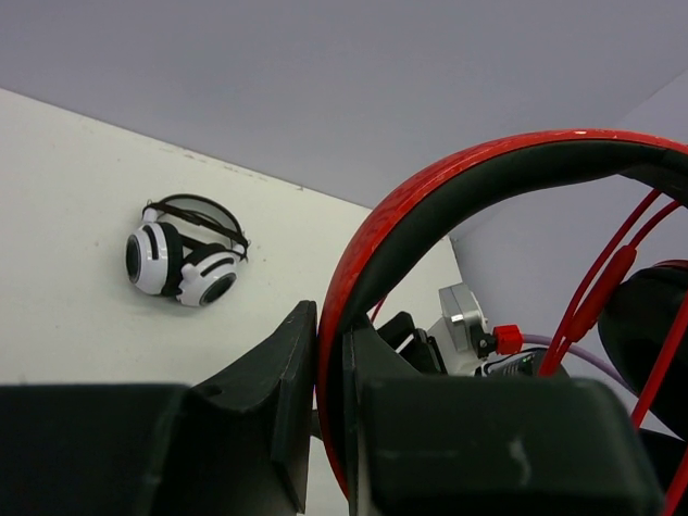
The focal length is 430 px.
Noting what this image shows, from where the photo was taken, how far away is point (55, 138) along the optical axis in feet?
2.11

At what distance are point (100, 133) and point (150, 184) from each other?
0.12 metres

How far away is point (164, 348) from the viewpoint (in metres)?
0.57

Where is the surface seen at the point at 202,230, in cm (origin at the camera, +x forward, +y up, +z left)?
(67.3, 4.3, 22.3)

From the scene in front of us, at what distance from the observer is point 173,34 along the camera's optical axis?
1.992ft

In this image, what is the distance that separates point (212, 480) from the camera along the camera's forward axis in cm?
4.5

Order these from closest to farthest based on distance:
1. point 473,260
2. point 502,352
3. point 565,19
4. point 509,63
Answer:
point 502,352
point 565,19
point 509,63
point 473,260

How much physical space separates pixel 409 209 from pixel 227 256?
0.52m

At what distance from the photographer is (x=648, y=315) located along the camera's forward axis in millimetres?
140

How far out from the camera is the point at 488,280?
41.28 inches

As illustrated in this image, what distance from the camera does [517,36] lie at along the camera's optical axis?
676 mm

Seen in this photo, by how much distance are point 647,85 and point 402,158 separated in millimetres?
474

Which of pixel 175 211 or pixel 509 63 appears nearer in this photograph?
pixel 175 211

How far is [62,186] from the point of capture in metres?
0.61

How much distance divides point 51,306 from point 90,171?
0.764 feet

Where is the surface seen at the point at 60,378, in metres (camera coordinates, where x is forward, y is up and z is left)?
(0.490, -0.141, 0.331)

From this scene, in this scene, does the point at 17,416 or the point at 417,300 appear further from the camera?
the point at 417,300

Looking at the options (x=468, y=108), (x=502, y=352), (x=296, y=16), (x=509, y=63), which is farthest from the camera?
(x=468, y=108)

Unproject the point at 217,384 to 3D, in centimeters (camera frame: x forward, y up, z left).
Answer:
(7.8, -2.3, 2.3)

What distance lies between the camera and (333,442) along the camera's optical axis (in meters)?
0.12

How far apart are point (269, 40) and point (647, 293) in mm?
633

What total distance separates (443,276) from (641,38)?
1.905 feet

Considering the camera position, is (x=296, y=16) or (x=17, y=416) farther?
(x=296, y=16)
